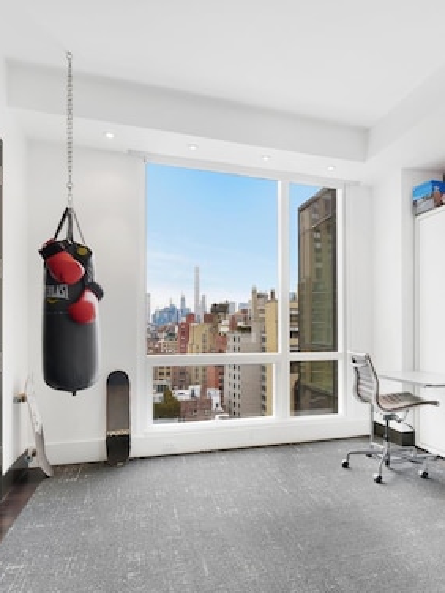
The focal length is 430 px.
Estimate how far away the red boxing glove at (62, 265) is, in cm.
265.4
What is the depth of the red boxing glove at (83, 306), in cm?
272.7
